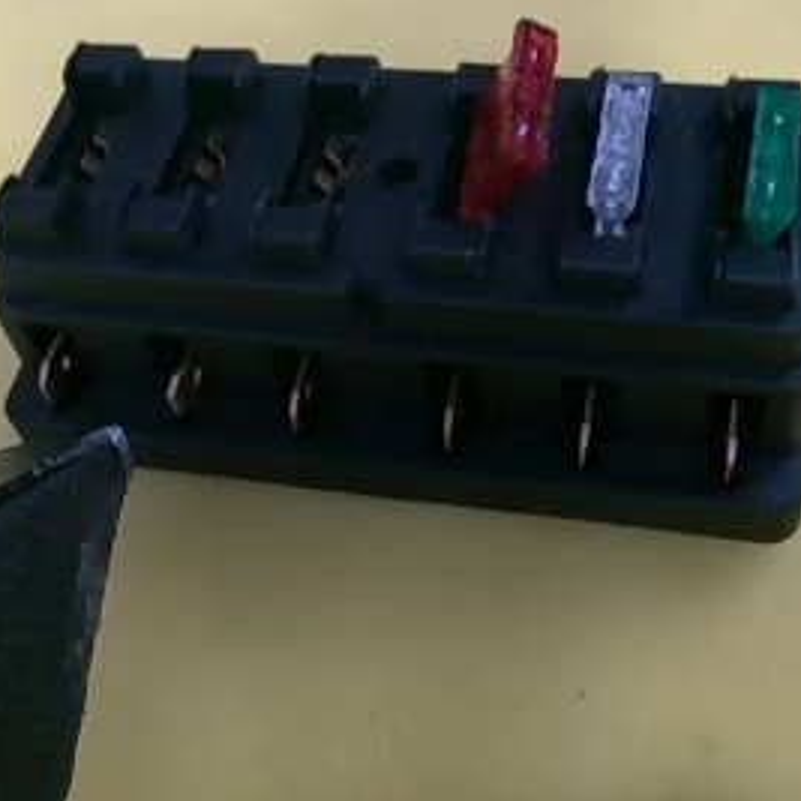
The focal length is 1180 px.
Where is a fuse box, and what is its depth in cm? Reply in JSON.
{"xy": [259, 268], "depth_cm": 12.6}
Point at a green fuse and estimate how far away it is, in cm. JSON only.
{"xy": [781, 103], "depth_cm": 12.7}
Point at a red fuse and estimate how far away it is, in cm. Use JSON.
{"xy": [508, 157], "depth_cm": 12.5}
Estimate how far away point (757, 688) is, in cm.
12.0
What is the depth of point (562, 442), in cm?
13.4
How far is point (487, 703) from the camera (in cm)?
12.2
